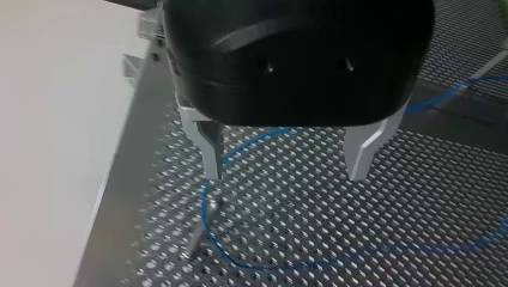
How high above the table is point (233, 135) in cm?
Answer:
Its height is 0.0 centimetres.
